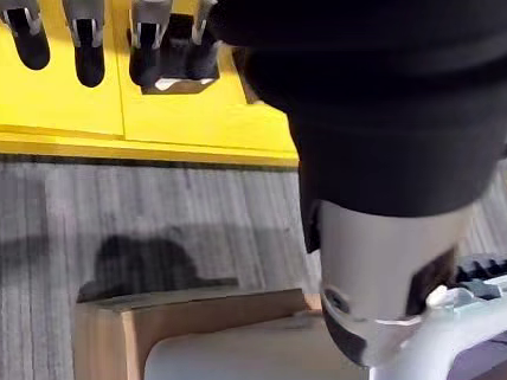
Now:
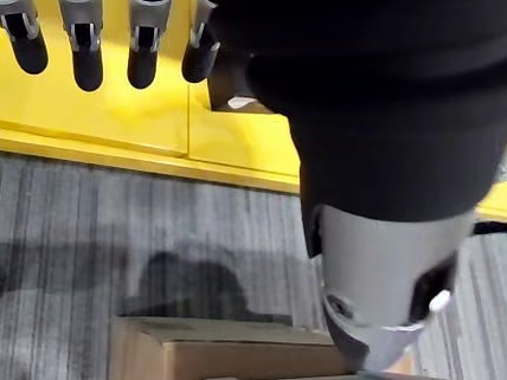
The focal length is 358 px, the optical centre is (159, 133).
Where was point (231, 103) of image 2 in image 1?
[158, 85]
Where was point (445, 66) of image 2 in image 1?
on the gripper
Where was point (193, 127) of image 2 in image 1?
[127, 110]
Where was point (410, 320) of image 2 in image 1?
on the gripper
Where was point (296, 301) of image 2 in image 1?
[240, 264]
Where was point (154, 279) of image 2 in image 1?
[109, 262]
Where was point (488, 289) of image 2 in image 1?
hidden
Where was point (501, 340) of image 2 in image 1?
hidden
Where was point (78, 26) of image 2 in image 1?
on the gripper
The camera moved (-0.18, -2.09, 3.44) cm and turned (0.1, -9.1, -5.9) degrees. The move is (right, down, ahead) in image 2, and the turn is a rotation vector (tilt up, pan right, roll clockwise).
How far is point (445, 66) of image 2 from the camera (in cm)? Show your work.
Match in image 1: it moves with the camera, so can't triangulate
Depth ≈ 4.5 cm
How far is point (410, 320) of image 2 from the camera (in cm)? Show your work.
Match in image 1: it moves with the camera, so can't triangulate
Depth ≈ 9.6 cm
